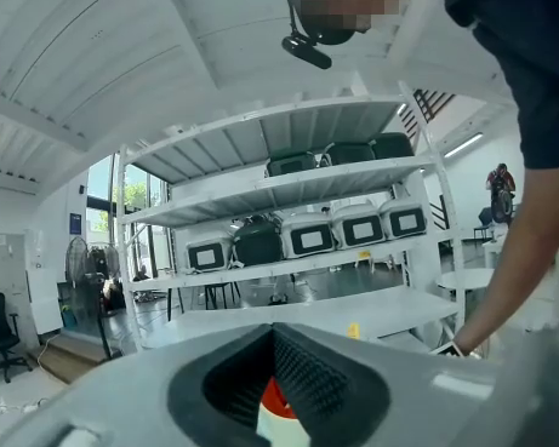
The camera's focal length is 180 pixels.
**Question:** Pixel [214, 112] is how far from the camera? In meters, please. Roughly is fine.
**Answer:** 1.66

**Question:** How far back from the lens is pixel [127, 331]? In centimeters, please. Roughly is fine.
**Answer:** 199

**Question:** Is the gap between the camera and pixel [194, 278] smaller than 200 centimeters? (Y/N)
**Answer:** Y

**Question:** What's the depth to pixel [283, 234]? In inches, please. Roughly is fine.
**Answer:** 41

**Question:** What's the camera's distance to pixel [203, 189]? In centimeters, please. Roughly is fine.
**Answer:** 158

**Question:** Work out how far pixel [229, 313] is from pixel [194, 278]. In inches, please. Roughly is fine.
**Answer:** 25

